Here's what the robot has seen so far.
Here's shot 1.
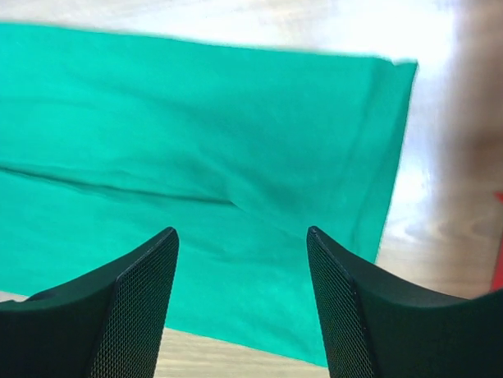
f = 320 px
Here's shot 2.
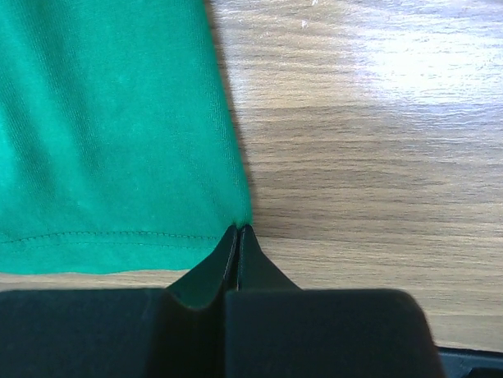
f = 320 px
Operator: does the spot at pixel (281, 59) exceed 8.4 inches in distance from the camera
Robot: no
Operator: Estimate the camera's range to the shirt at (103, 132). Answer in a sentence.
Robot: As far as I can tell, the shirt at (103, 132) is 5.2 inches from the camera.
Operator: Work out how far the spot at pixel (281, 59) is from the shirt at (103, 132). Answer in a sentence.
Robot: The spot at pixel (281, 59) and the shirt at (103, 132) are 3.0 inches apart.
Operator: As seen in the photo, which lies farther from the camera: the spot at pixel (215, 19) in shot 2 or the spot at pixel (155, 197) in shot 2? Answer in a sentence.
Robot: Of the spot at pixel (215, 19) in shot 2 and the spot at pixel (155, 197) in shot 2, the one farther from the camera is the spot at pixel (155, 197) in shot 2.
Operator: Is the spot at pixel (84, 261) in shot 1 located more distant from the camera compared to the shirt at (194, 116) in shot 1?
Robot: yes
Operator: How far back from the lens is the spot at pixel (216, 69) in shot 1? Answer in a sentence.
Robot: In camera coordinates, the spot at pixel (216, 69) in shot 1 has a depth of 8.4 inches.
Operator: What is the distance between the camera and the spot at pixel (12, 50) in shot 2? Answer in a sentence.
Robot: The z-distance from the camera to the spot at pixel (12, 50) in shot 2 is 4.6 inches.
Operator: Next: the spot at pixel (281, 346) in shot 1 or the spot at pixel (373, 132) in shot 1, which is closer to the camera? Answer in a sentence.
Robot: Between the spot at pixel (281, 346) in shot 1 and the spot at pixel (373, 132) in shot 1, the one more in the foreground is the spot at pixel (373, 132) in shot 1.
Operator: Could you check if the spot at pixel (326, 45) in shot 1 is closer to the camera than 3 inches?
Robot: no
